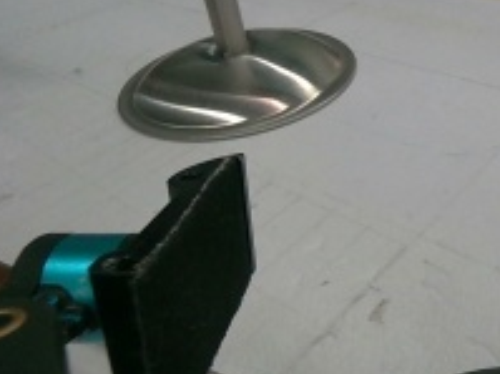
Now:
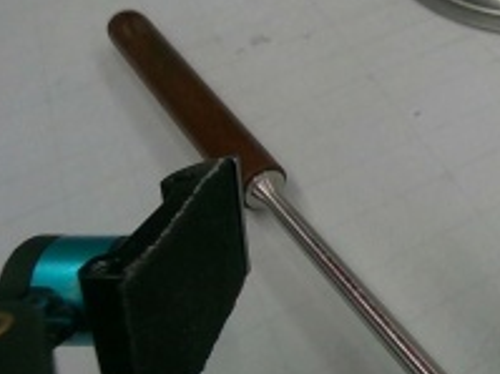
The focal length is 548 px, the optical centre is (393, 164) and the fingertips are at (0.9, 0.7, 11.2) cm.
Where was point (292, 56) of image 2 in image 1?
[37, 202]
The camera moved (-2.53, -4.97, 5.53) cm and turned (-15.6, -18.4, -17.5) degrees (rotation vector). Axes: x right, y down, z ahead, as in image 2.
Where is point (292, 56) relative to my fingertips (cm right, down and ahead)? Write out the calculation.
Match in image 1: (37, 202)
Lens distortion: small
Corrected for the turn = (37, 202) rotated by (15.6, 18.4, 17.5) degrees = (266, -17)
Shift in y = -17 - 56 = -73 px
Pixels from centre = -17 - 164 = -181 px
Depth = (focal length * move down - pixels from centre * move ahead) / shift = (548 * (-4.97) - (-181) * 5.53) / (-73) = (-2723.56 - (-1000.93)) / (-73) = -1722.63 / (-73) = 23.6 cm
Right of the camera = (x - centre x) * depth / focal length = (292 - 393) * 23.6 / 548 = -4.3 cm
Down from the camera = (y - centre y) * depth / focal length = (56 - 164) * 23.6 / 548 = -4.7 cm
Offset = (right, down, depth) - fingertips = (-4.3, -4.7, 23.6) - (0.9, 0.7, 11.2) = (-5.2, -5.4, 12.4) cm
Between the fingers? no
